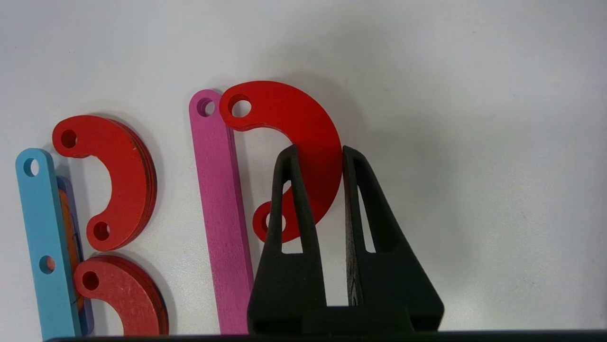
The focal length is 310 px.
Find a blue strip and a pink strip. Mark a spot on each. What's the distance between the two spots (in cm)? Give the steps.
Blue strip: pixel (44, 247), depth ≈ 15.3 cm
Pink strip: pixel (220, 204), depth ≈ 14.1 cm
Offset across the image ≈ 9.6 cm
Depth offset = 15.3 - 14.1 = 1.2 cm
Total distance = √(offset across the image² + depth offset²) = √(9.6² + 1.2²) = 9.7 cm
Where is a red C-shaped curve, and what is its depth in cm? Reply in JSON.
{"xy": [303, 128], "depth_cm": 12.4}
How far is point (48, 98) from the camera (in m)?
0.17
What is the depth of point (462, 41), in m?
0.13
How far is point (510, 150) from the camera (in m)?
0.12
